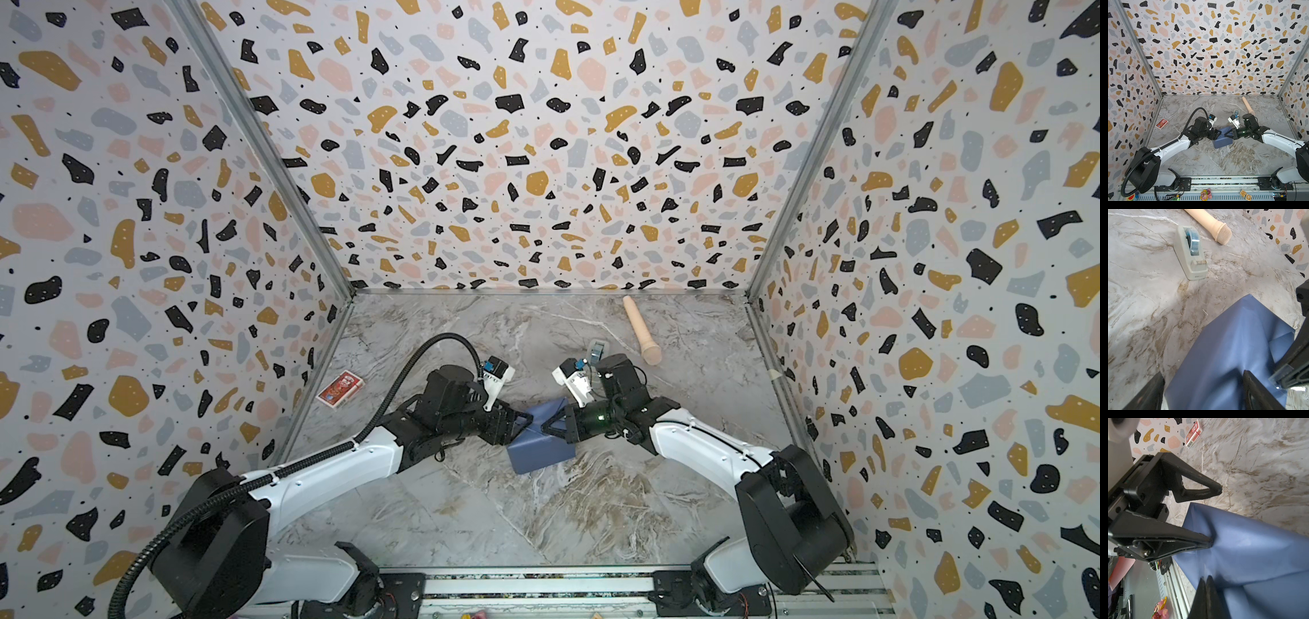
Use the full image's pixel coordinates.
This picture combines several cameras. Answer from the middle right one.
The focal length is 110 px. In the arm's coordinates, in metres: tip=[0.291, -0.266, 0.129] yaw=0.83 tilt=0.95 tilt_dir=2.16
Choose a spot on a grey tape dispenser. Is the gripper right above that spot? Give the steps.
Grey tape dispenser: pixel (1191, 252)
Spot straight below the gripper: (1202, 380)
Offset right in the picture ≈ -0.001 m
Offset up in the picture ≈ 0.241 m
Picture right, in the arm's axes = (cos(yaw), sin(yaw)) = (cos(0.83), sin(0.83)) = (0.675, 0.738)
Picture up, in the arm's axes = (-sin(yaw), cos(yaw)) = (-0.738, 0.675)
Move = offset right × picture right + offset up × picture up = -0.001 × (0.675, 0.738) + 0.241 × (-0.738, 0.675) = (-0.179, 0.162) m
New position = tip + move = (0.291, -0.266) + (-0.179, 0.162) = (0.112, -0.104) m
Distance to move = √((-0.179)² + 0.162²) = 0.241 m
Lined up (within 0.02 m)? 0.241 ≥ 0.02, so no
